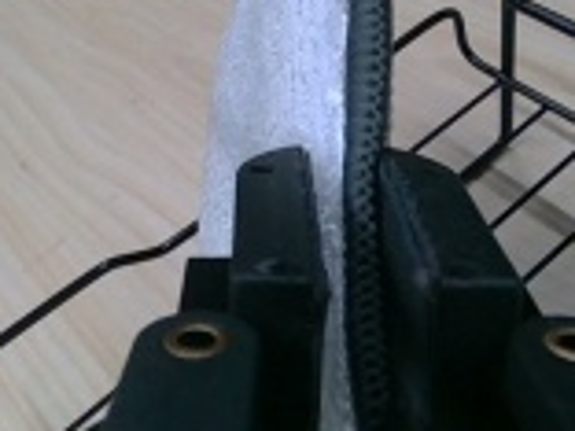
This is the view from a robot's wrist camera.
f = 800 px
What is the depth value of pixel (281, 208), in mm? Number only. 88
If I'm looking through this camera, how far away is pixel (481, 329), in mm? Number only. 74
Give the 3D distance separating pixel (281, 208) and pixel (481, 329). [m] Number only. 0.026
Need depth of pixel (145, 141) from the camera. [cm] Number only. 31.6
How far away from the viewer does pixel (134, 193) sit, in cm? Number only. 30.1
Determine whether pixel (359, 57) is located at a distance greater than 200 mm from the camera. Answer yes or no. No
